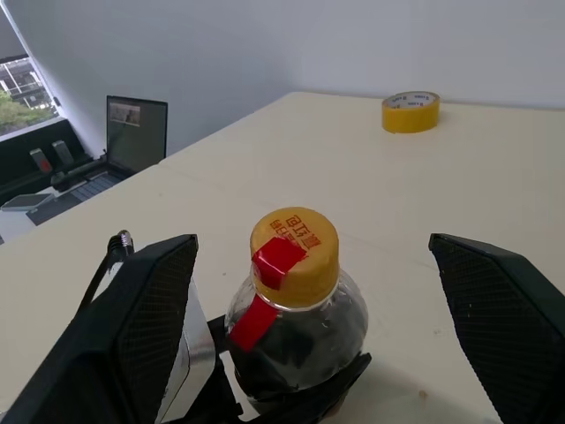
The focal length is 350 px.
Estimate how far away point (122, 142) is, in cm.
95.1
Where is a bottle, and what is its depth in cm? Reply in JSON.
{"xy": [297, 320], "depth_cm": 12.6}
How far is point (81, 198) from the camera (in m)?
0.871
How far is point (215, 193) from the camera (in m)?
0.533
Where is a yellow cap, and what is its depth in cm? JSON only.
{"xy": [311, 280], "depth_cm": 10.8}
